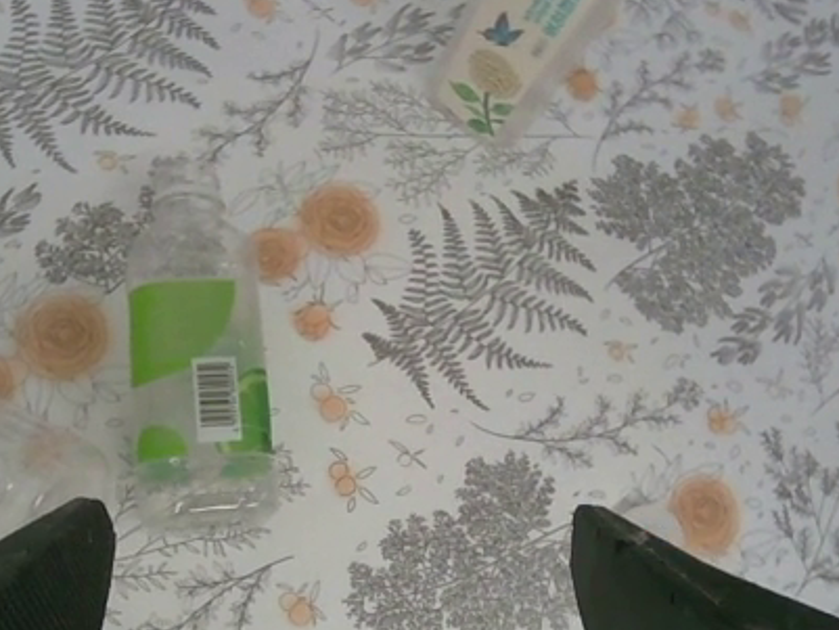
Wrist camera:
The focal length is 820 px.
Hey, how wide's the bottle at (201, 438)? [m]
0.052
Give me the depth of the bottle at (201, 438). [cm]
31.5
